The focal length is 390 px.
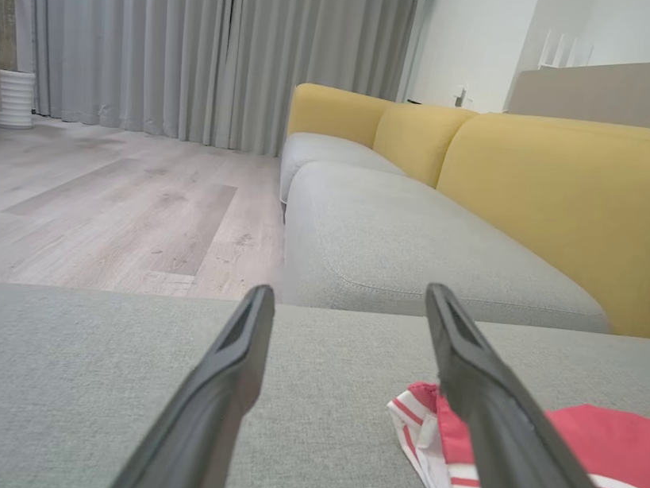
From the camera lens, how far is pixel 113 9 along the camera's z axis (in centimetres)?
314.4

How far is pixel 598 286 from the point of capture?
748mm

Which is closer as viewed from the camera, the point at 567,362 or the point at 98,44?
the point at 567,362

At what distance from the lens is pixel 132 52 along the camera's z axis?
3258 millimetres

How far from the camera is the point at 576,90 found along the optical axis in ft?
4.426

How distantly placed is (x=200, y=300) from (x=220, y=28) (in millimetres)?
3464

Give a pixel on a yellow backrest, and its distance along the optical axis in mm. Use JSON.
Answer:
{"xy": [633, 210], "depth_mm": 713}

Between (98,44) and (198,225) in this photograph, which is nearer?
(198,225)

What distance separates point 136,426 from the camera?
22.1cm

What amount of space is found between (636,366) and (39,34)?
13.618ft

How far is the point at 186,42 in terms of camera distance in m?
3.267

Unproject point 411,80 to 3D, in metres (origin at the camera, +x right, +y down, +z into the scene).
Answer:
(0.712, -1.342, 3.221)

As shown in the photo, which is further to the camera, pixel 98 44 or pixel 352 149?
pixel 98 44

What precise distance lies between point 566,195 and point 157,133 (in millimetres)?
3395

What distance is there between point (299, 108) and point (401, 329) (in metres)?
2.574

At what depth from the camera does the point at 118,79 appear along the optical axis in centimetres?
331.3

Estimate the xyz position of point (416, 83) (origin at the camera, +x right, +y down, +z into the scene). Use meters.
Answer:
(0.721, -1.270, 3.091)

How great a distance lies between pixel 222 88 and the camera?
3413 millimetres
